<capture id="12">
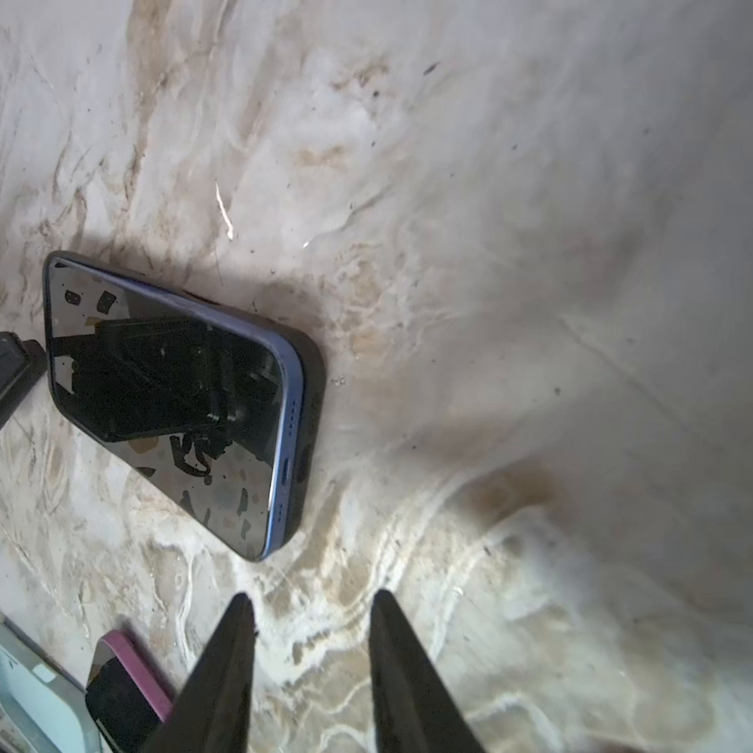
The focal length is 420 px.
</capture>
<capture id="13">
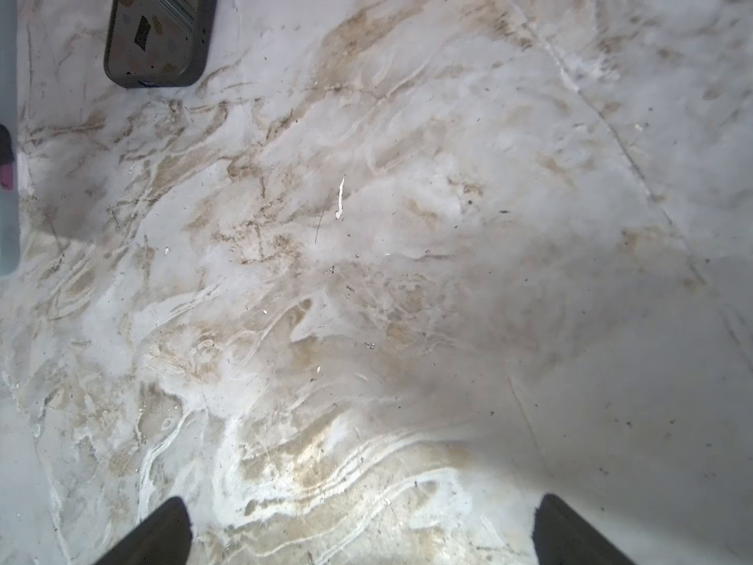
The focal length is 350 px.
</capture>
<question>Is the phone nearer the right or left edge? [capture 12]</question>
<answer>Left</answer>
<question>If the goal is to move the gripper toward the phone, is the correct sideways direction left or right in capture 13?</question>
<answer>Left</answer>
